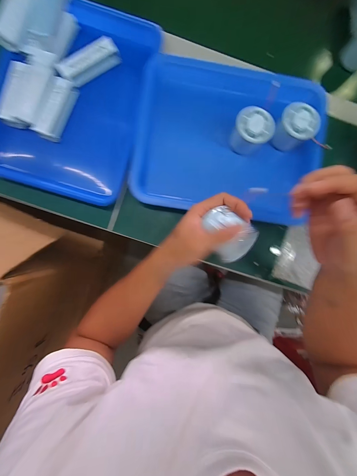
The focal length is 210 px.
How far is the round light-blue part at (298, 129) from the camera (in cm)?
36.9
